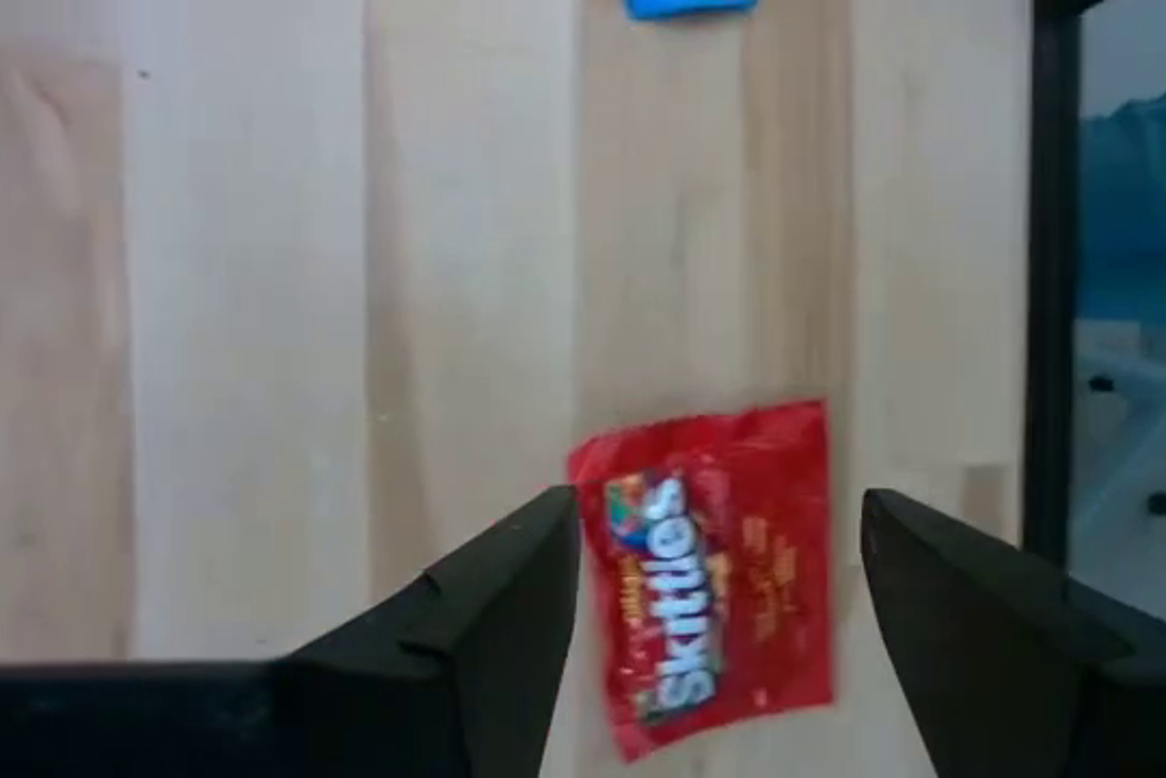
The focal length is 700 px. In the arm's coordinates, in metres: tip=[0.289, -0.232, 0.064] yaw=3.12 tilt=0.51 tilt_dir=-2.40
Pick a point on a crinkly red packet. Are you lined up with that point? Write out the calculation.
Crinkly red packet: at (704, 485)
Going straight down, the gripper lands at: (610, 476)
Offset right in the picture ≈ 0.024 m
Offset up in the picture ≈ -0.003 m
Picture right, in the arm's axes = (cos(yaw), sin(yaw)) = (cos(3.12), sin(3.12)) = (-1.000, 0.022)
Picture up, in the arm's axes = (-sin(yaw), cos(yaw)) = (-0.022, -1.000)
Move = offset right × picture right + offset up × picture up = 0.024 × (-1.000, 0.022) + (-0.003) × (-0.022, -1.000) = (-0.024, 0.004) m
Target = tip + move = (0.289, -0.232) + (-0.024, 0.004) = (0.265, -0.228) m
Length of the move = √((-0.024)² + 0.004²) = 0.024 m
Lined up (within 0.02 m)? 0.024 ≥ 0.02, so no
